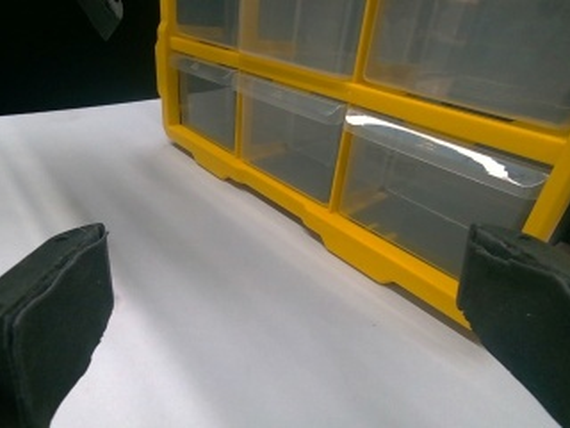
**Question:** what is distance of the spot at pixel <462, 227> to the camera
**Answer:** 229 mm

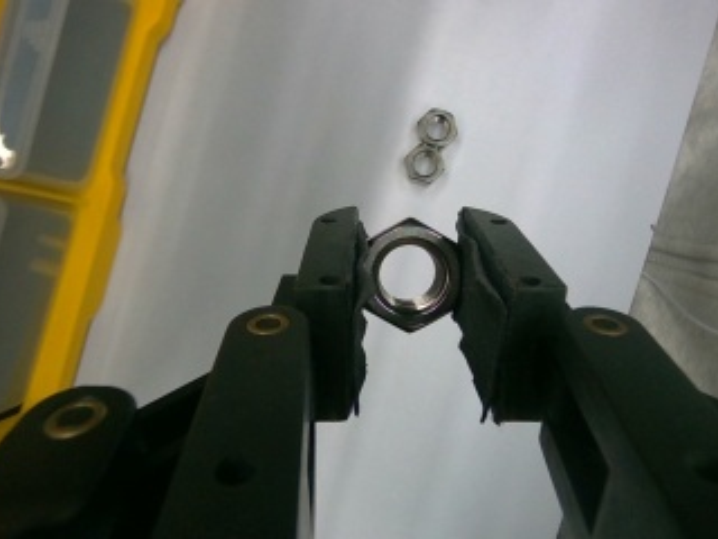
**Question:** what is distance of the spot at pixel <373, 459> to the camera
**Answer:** 283 mm

